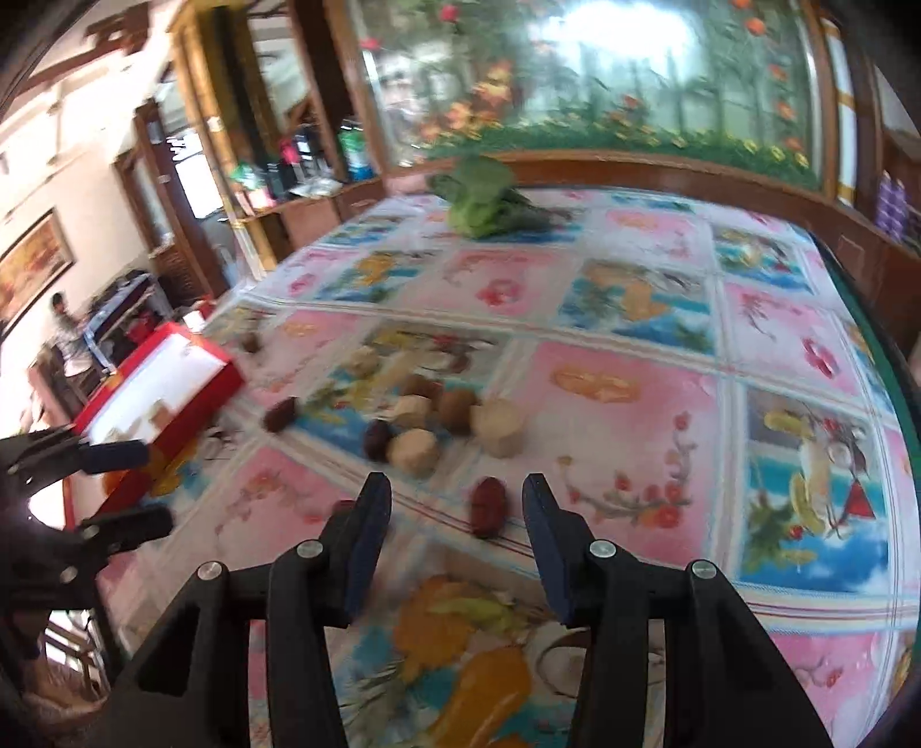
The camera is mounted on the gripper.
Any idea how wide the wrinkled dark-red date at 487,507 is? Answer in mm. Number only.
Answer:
17
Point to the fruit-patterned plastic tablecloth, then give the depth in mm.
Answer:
633,403, 186 millimetres
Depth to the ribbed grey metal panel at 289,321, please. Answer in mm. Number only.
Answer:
ribbed grey metal panel not found
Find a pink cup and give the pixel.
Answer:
not in view
